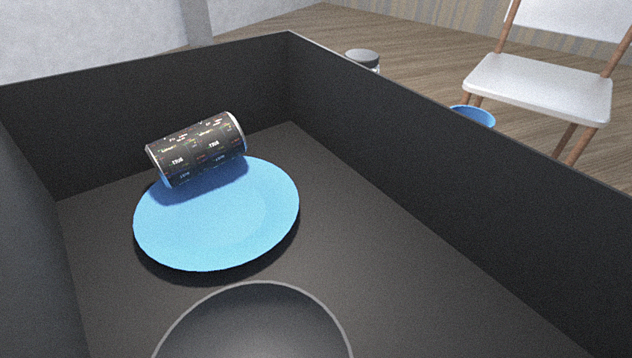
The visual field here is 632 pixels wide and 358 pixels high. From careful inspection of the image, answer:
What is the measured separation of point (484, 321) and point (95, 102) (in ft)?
1.737

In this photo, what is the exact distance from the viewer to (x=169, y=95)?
47.7cm

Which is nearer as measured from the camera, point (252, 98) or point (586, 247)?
point (586, 247)

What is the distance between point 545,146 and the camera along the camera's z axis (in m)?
1.690

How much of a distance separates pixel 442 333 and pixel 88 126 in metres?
0.494

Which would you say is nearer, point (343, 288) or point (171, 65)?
point (343, 288)

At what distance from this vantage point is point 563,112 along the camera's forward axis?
1022 millimetres

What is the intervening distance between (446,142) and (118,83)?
415 mm

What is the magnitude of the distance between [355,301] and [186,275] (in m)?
0.195

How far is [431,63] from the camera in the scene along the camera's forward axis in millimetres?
2501

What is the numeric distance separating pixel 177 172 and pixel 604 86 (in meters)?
1.437

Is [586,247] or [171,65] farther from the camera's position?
[171,65]

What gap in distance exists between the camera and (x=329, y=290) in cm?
37.1

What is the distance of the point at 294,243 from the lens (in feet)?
1.375

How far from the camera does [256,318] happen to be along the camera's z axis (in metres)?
0.327

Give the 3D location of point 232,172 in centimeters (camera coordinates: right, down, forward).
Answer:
(-12.8, -1.0, 50.5)

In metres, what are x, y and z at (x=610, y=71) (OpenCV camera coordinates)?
(1.070, -0.389, 1.203)

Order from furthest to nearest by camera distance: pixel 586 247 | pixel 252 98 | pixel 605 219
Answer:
pixel 252 98 > pixel 586 247 > pixel 605 219

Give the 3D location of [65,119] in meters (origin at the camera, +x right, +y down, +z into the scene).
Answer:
(-0.315, -0.074, 0.415)

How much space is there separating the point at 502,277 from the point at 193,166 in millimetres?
402

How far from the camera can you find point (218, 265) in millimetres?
367

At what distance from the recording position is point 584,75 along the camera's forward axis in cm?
123.2

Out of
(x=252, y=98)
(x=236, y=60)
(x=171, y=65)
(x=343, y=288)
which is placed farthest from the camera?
(x=252, y=98)
